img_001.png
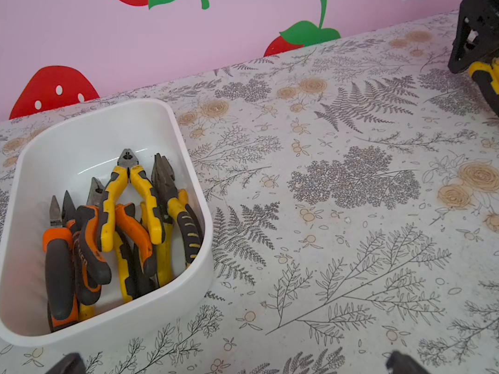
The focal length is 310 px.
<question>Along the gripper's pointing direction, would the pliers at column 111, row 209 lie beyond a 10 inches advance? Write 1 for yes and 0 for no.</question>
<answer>0</answer>
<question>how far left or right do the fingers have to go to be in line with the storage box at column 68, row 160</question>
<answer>7.9 inches left</answer>
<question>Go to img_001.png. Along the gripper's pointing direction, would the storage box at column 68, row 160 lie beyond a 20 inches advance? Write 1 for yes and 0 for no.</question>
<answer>0</answer>
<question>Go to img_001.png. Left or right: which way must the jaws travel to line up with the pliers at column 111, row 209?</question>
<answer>left</answer>
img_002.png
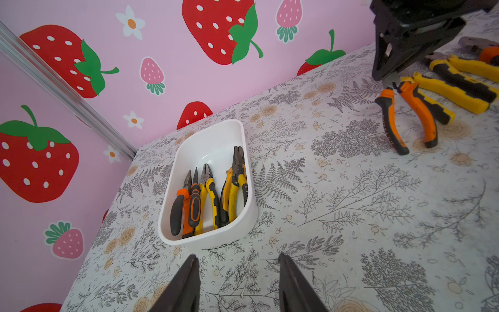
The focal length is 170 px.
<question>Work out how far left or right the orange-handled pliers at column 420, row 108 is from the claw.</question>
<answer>9.3 inches right</answer>
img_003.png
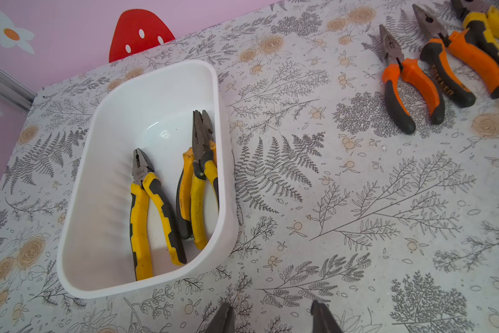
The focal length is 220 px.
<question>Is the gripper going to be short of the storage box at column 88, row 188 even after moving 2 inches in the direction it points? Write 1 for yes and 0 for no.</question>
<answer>1</answer>
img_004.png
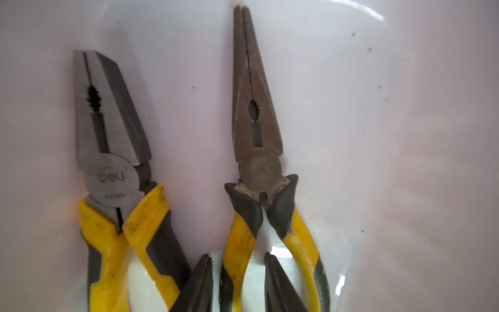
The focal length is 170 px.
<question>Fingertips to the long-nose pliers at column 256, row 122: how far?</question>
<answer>2.8 inches</answer>
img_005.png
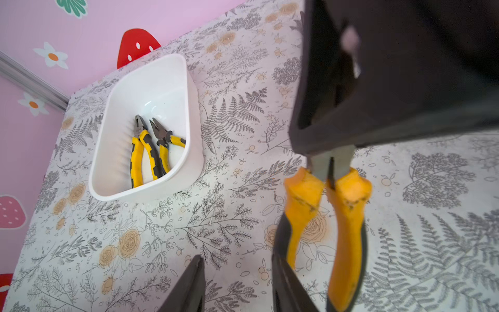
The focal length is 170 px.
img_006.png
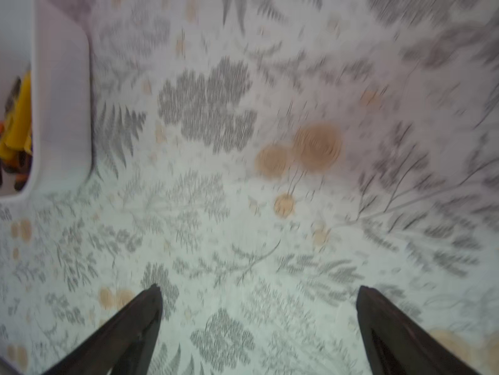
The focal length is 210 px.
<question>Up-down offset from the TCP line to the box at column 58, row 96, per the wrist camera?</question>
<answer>2.5 inches up</answer>
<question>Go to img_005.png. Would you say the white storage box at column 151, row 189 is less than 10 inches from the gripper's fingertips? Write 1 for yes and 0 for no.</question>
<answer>1</answer>
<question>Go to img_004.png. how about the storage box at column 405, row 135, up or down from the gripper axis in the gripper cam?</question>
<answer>up</answer>
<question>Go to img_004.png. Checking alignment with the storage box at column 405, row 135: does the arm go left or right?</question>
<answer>right</answer>
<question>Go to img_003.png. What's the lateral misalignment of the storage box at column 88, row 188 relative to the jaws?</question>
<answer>8.0 inches left</answer>
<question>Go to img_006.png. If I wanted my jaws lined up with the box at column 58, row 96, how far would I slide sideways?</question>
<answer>9.3 inches left</answer>
